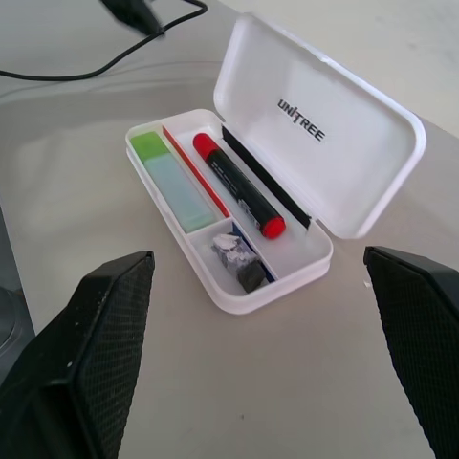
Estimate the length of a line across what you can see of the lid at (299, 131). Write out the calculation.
Actual size ≈ 9.2 cm
Edges: (271, 173), (343, 68)
Apparent size = √((343 − 271)² + (173 − 68)²) = 127 px
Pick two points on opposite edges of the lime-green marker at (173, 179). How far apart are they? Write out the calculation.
Actual size ≈ 2.4 cm
Edges: (159, 188), (185, 172)
Apparent size = √((185 − 159)² + (188 − 172)²) = 31 px
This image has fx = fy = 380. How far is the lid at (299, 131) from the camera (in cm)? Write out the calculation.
Distance = focal length × actual size / apparent size = 380 × 9.2 / 127 = 27.5 cm
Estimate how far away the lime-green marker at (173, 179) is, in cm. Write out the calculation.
Distance = focal length × actual size / apparent size = 380 × 2.4 / 31 = 29.4 cm
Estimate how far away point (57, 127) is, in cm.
36.3
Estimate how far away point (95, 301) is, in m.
0.07
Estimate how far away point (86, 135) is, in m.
0.36
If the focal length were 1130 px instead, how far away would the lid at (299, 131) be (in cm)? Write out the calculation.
Distance = focal length × actual size / apparent size = 1130 × 9.2 / 127 = 81.9 cm
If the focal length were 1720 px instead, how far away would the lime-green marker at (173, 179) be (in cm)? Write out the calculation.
Distance = focal length × actual size / apparent size = 1720 × 2.4 / 31 = 133.2 cm
